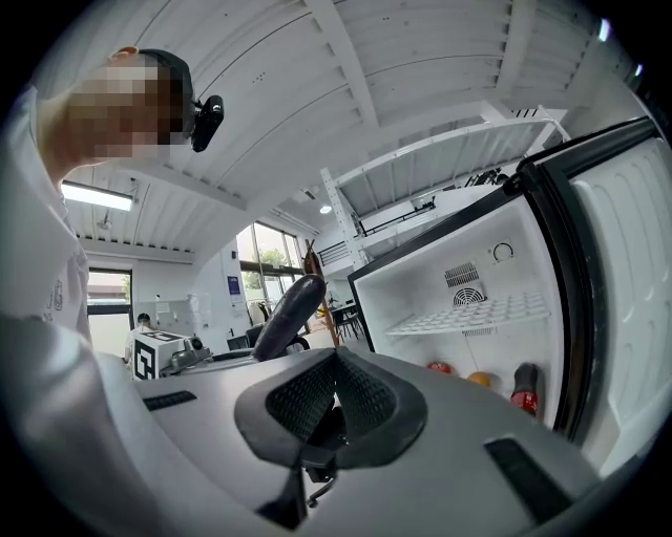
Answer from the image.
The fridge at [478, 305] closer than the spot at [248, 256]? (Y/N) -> Y
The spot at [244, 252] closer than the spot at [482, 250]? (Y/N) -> N
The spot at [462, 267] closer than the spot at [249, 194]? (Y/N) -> Y
